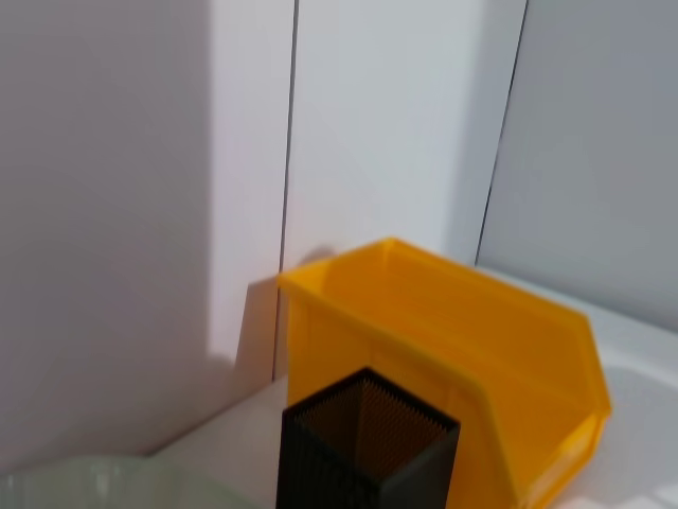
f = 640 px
How much farther from the viewer is the translucent yellow-orange trash can near (466,351) than point (270,59)? No need to be exact.
Just about 9 cm.

Tell me how far into the scene point (336,317) sits, measured from the camera. No need to be exact.
About 46 cm.

How far away does point (158,369) sit from the point where this was shot? No need to be exact.
Approximately 46 cm.

